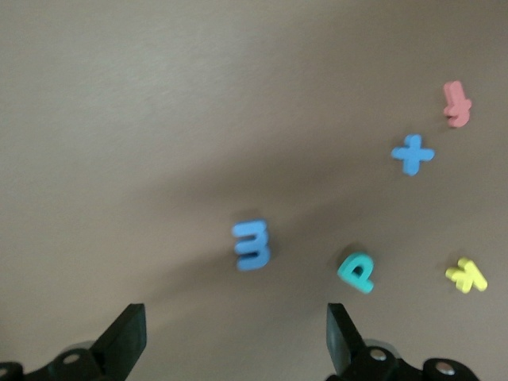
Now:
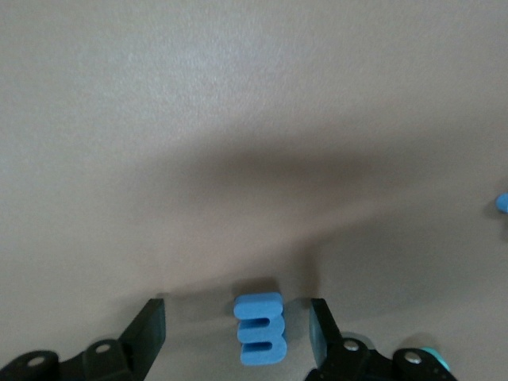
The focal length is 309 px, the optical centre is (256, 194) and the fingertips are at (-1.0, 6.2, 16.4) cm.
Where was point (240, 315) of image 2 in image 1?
[236, 234]
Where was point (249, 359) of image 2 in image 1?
[244, 265]
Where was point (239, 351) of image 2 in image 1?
[236, 263]
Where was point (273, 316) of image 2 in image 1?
[259, 232]
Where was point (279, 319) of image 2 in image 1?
[263, 234]
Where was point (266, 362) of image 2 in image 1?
[256, 266]
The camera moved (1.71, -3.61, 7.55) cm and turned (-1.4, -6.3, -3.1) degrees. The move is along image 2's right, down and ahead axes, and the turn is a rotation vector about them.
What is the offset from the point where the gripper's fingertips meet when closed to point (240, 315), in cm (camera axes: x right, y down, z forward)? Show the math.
In image 1: (236, 234)
Lens distortion: small
Corrected for the turn = (236, 234) rotated by (1.4, 6.3, 3.1) degrees = (268, 226)
Parallax in y = 226 − 315 = -89 px
Pixels from centre = 226 − 194 = 32 px
Depth = (focal length × move down − pixels from centre × move ahead) / parallax = (309 × (-3.61) − 32 × 7.55) / (-89) = (-1115.49 − 241.6) / (-89) = -1357.09 / (-89) = 15.2 cm
Right of the camera = (x − centre x) × depth / focal length = (240 − 256) × 15.2 / 309 = -0.8 cm
Down from the camera = (y − centre y) × depth / focal length = (315 − 194) × 15.2 / 309 = 6.0 cm
From the fingertips = (right, down, depth) − fingertips = (-0.8, 6.0, 15.2) − (-1.0, 6.2, 16.4) = (0.2, -0.2, -1.2) cm
Between the fingers? yes
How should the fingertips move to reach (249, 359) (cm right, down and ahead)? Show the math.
In image 1: (244, 265)
Lens distortion: small
Corrected for the turn = (244, 265) rotated by (1.4, 6.3, 3.1) degrees = (274, 257)
Parallax in y = 257 − 359 = -102 px
Pixels from centre = 257 − 194 = 63 px
Depth = (focal length × move down − pixels from centre × move ahead) / parallax = (309 × (-3.61) − 63 × 7.55) / (-102) = (-1115.49 − 475.65) / (-102) = -1591.14 / (-102) = 15.6 cm
Right of the camera = (x − centre x) × depth / focal length = (249 − 256) × 15.6 / 309 = -0.4 cm
Down from the camera = (y − centre y) × depth / focal length = (359 − 194) × 15.6 / 309 = 8.3 cm
From the fingertips = (right, down, depth) − fingertips = (-0.4, 8.3, 15.6) − (-1.0, 6.2, 16.4) = (0.6, 2.1, -0.8) cm
Between the fingers? no
